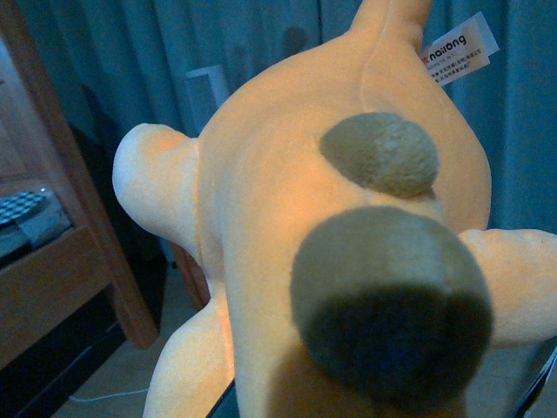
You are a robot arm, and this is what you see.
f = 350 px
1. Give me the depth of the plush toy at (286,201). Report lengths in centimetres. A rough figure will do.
Approx. 7 centimetres
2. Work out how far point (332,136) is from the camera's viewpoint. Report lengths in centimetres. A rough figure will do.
Approx. 7 centimetres
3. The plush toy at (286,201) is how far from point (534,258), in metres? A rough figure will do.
Approx. 0.08 metres
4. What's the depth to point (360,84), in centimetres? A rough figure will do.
Approx. 11 centimetres
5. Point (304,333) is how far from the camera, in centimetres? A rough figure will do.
Approx. 5 centimetres
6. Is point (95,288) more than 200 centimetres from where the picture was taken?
Nope
